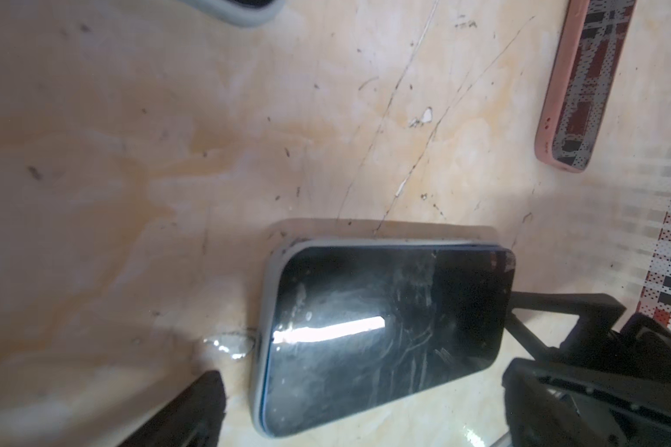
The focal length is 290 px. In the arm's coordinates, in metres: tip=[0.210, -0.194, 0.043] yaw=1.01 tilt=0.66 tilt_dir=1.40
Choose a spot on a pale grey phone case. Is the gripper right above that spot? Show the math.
Pale grey phone case: at (264, 324)
Spot straight below the gripper: (323, 349)
Offset right in the picture: about -0.020 m
Offset up in the picture: about 0.015 m
Picture right, in the arm's axes = (cos(yaw), sin(yaw)) = (cos(1.01), sin(1.01)) = (0.532, 0.847)
Picture up, in the arm's axes = (-sin(yaw), cos(yaw)) = (-0.847, 0.532)
Move = offset right * picture right + offset up * picture up = -0.020 * (0.532, 0.847) + 0.015 * (-0.847, 0.532) = (-0.023, -0.009) m
New position = tip + move = (0.210, -0.194) + (-0.023, -0.009) = (0.187, -0.203) m
Distance to move = sqrt((-0.023)^2 + (-0.009)^2) = 0.025 m
Lined up (within 0.02 m)? 0.025 >= 0.02, so no
